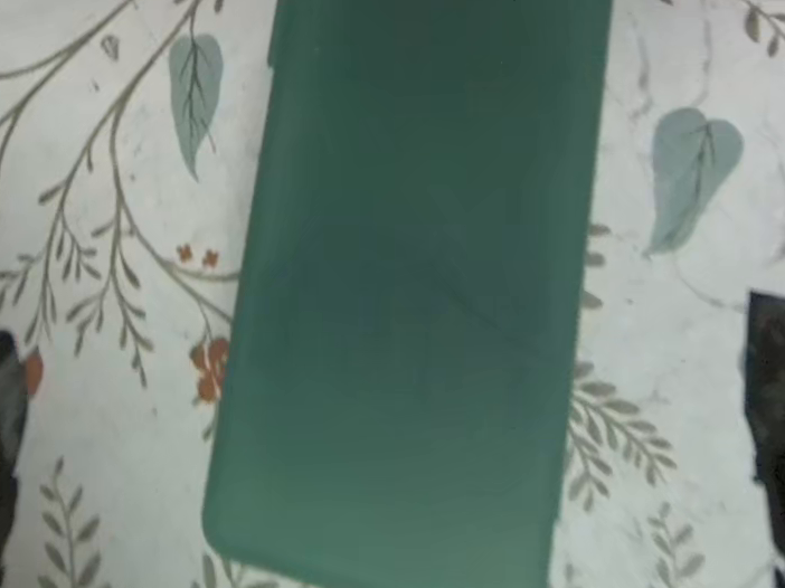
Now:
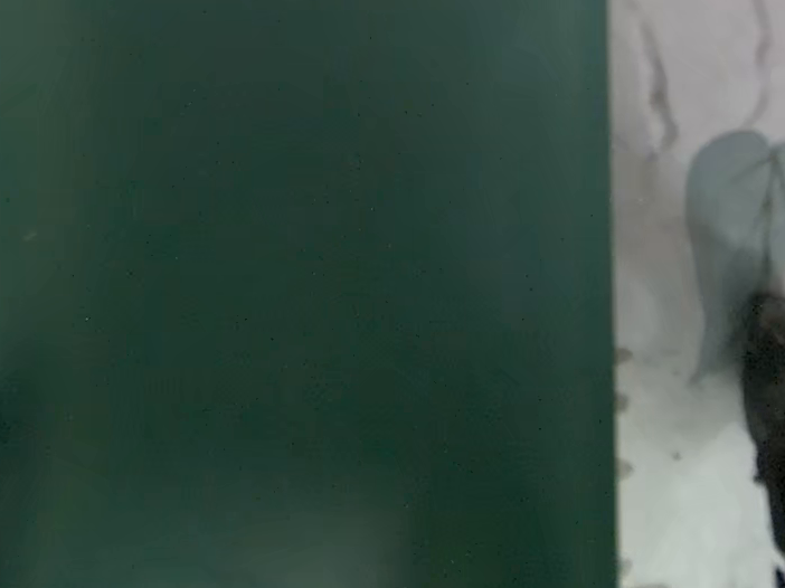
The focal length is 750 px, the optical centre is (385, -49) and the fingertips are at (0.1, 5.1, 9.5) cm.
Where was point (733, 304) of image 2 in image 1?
[673, 212]
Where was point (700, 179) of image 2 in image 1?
[662, 132]
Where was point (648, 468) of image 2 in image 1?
[610, 306]
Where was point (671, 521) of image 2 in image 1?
[622, 343]
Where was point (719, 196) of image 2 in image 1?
[672, 145]
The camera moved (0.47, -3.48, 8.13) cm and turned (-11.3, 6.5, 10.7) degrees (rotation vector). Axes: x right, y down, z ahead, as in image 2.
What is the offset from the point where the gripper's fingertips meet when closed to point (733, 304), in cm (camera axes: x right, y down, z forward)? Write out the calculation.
Match in image 1: (673, 212)
Lens distortion: small
Corrected for the turn = (673, 212) rotated by (11.3, -6.5, -10.7) degrees = (596, 4)
Disparity in y = 4 - 304 = -300 px
Pixels from centre = 4 - (-49) = 53 px
Depth = (focal length * move down - pixels from centre * move ahead) / disparity = (750 * (-3.48) - 53 * 8.13) / (-300) = (-2610 - 430.89) / (-300) = -3040.89 / (-300) = 10.1 cm
Right of the camera: about 4.7 cm
Down from the camera: about 4.4 cm
From the fingertips = (right, down, depth) - fingertips = (4.7, 4.4, 10.1) - (0.1, 5.1, 9.5) = (4.6, -0.7, 0.6) cm
Would the fingertips close on that exact spot? maybe
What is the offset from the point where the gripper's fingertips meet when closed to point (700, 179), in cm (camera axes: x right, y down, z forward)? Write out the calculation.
Match in image 1: (662, 132)
Lens distortion: small
Corrected for the turn = (662, 132) rotated by (11.3, -6.5, -10.7) degrees = (578, -66)
Disparity in y = -66 - 179 = -245 px
Pixels from centre = -66 - (-49) = -17 px
Depth = (focal length * move down - pixels from centre * move ahead) / disparity = (750 * (-3.48) - (-17) * 8.13) / (-245) = (-2610 - (-138.21)) / (-245) = -2471.79 / (-245) = 10.1 cm
Right of the camera: about 4.2 cm
Down from the camera: about 2.9 cm
From the fingertips = (right, down, depth) - fingertips = (4.2, 2.9, 10.1) - (0.1, 5.1, 9.5) = (4.1, -2.2, 0.6) cm
Would the fingertips close on that exact spot? no
